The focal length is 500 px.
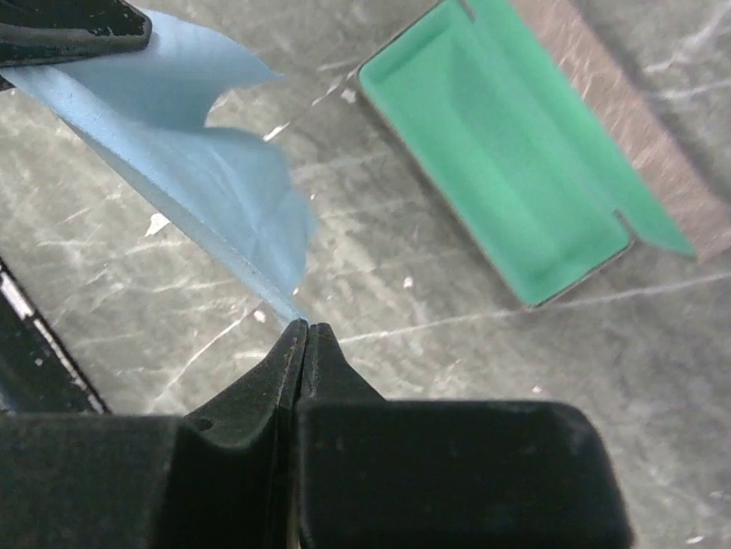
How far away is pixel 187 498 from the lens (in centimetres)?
3.5

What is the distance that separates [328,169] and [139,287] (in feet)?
0.480

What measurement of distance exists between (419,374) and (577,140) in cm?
15.5

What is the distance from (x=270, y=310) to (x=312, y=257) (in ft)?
0.144

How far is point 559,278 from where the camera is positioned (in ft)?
0.902

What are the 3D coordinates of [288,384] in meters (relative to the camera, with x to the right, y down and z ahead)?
(-0.015, 0.021, 0.093)

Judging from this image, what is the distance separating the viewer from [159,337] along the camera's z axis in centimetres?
32.0

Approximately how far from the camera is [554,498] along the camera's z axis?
31 mm

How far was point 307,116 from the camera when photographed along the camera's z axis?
28.3 centimetres

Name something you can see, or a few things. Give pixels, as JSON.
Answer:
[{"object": "light blue cloth", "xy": [191, 172]}]

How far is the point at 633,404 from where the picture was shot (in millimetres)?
294

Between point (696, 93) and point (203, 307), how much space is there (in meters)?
0.298

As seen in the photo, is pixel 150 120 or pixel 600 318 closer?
pixel 150 120

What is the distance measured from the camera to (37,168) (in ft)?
1.008

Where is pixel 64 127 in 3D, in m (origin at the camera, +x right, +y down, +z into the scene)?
(-0.192, -0.094, 0.300)

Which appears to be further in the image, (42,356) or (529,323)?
(42,356)

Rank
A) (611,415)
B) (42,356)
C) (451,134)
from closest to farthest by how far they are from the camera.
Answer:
(451,134) < (611,415) < (42,356)

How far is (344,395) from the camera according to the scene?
0.088m
